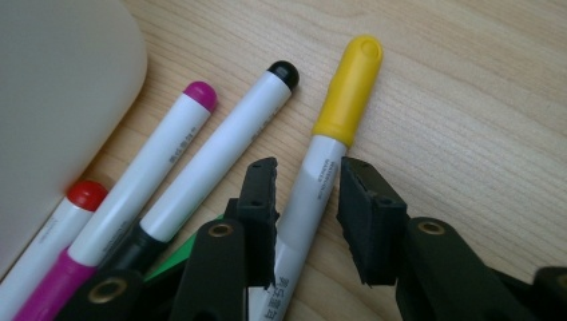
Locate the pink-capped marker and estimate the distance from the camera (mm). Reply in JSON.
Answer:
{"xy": [166, 161], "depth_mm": 122}

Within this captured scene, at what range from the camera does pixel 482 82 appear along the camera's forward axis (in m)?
0.120

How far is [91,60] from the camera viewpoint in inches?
4.02

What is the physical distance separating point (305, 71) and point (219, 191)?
0.218ft

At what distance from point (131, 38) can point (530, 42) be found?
6.47 inches

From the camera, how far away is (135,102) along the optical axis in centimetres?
14.2

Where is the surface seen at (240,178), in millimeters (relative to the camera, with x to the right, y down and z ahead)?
(-19, 8, 127)

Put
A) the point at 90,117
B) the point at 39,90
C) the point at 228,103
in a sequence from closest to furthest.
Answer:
the point at 39,90
the point at 90,117
the point at 228,103

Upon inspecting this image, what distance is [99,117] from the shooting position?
117 millimetres

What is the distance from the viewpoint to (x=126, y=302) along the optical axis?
0.052 meters

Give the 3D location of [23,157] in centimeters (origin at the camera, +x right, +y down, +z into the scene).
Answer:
(-8.9, -0.1, 9.9)

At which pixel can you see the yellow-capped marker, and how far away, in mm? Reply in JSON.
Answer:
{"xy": [321, 181], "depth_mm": 111}

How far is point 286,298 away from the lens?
0.108 metres

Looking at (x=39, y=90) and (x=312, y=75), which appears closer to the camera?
(x=39, y=90)

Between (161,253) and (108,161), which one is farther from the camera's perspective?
(108,161)

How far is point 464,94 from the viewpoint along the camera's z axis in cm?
12.1

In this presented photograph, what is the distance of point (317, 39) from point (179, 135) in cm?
7.6

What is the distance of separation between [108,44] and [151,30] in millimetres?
51

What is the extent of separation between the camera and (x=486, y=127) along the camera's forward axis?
117 mm
